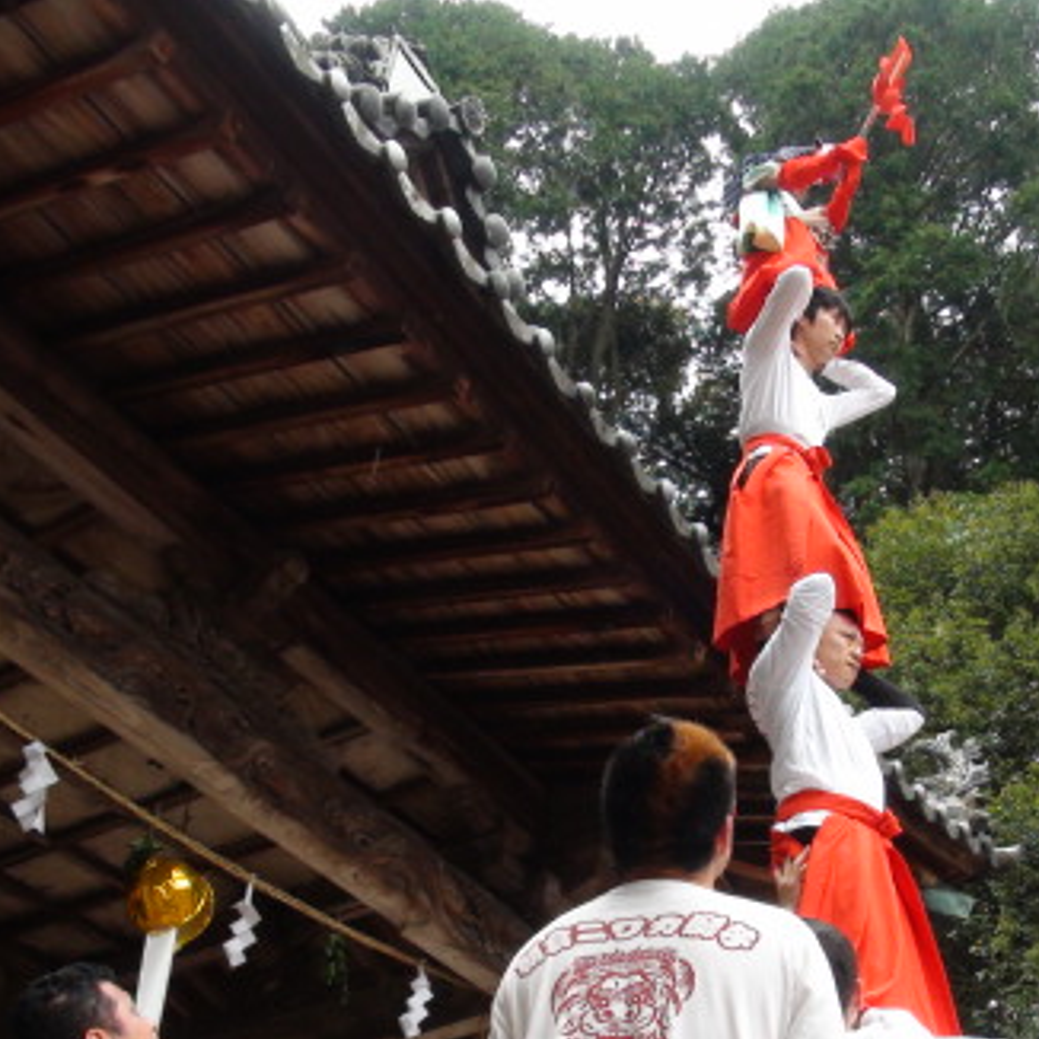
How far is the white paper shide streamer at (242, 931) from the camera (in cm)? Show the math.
Endpoints: (253, 886), (231, 969)
True span ≈ 30.7 cm
Span in pixels = √((253 − 231)² + (969 − 886)²) = 86 px
Focal length ≈ 1560 px
Distance = focal length × true span / span in pixels = 1560 × 30.7 / 86 = 556.9 cm
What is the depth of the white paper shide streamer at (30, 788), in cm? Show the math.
Endpoints: (44, 745), (24, 833)
True span ≈ 27.6 cm
Span in pixels = √((44 − 24)² + (833 − 745)²) = 90 px
Distance = focal length × true span / span in pixels = 1560 × 27.6 / 90 = 478.4 cm
